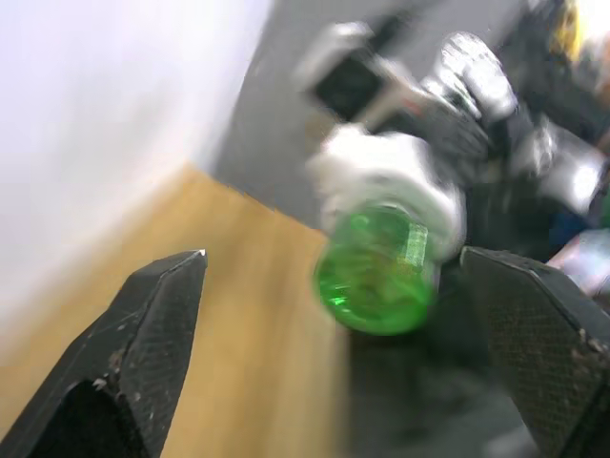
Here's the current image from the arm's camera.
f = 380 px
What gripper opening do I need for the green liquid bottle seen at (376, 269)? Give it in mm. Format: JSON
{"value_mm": 43}
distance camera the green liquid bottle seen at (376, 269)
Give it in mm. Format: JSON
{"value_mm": 138}
